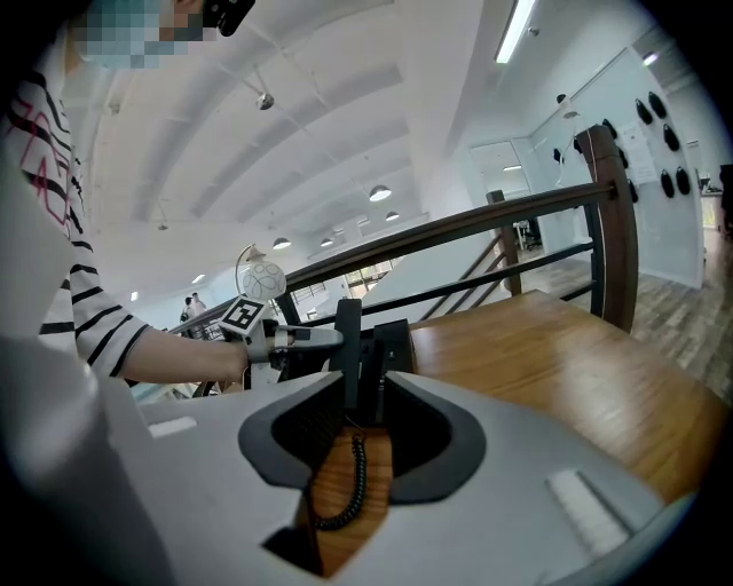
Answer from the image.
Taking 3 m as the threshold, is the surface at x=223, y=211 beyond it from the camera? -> yep
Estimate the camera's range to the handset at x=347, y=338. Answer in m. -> 0.3 m
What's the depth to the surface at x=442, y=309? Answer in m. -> 2.0 m
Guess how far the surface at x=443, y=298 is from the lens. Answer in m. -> 2.0 m
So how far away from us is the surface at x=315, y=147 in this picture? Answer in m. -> 3.2 m
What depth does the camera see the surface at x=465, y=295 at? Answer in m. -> 1.9 m
